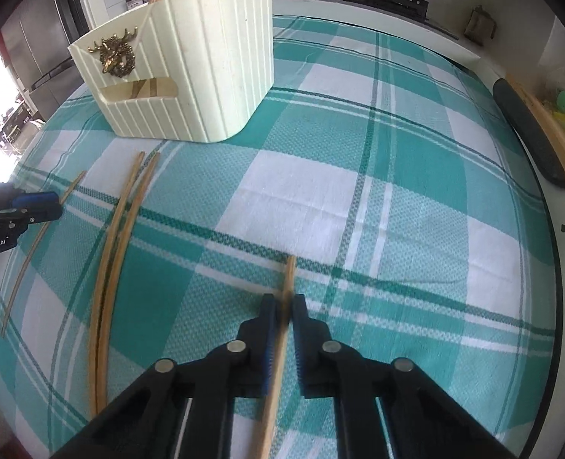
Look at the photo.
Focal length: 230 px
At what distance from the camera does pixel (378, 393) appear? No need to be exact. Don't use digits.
Six centimetres
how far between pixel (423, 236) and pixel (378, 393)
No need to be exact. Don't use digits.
Eleven centimetres
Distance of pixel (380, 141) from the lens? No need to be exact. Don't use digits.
Eighteen centimetres
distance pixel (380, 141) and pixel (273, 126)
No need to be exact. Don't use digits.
Nine centimetres
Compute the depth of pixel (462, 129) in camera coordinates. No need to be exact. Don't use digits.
Twenty centimetres
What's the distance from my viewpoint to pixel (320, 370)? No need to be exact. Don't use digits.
Seven centimetres
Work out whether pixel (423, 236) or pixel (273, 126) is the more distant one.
Pixel (273, 126)
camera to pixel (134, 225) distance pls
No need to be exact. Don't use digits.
Fifteen centimetres
